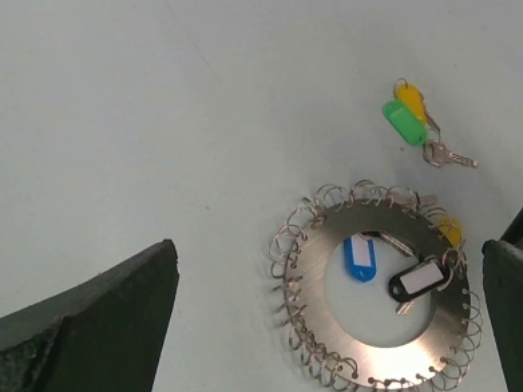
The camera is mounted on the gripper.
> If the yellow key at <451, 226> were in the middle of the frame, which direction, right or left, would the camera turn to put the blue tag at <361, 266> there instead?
Left
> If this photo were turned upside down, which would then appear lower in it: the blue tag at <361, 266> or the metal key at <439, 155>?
The metal key
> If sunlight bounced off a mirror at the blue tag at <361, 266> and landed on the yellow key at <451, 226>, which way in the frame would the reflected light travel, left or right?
Right
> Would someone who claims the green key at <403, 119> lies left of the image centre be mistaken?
Yes
